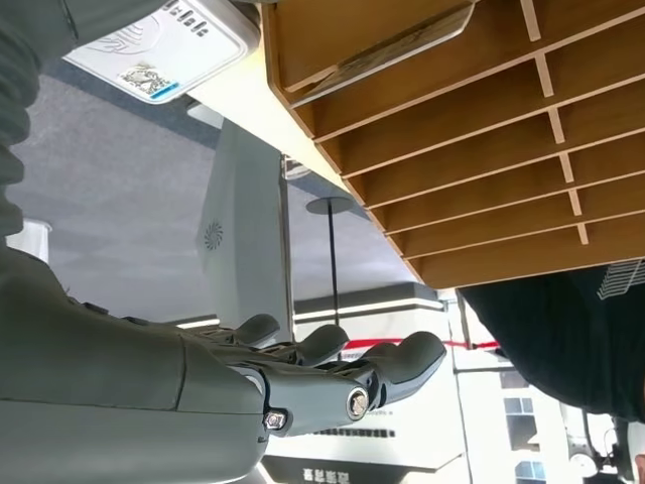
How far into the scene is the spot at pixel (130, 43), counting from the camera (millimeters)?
206 millimeters

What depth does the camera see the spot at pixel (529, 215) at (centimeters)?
23.2 centimeters

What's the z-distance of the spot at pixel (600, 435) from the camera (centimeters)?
175.3 centimeters

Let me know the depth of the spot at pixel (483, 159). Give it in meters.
0.205 meters

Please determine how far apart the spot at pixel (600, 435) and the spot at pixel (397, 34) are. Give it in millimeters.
2113 millimeters

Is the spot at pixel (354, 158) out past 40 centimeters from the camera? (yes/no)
No

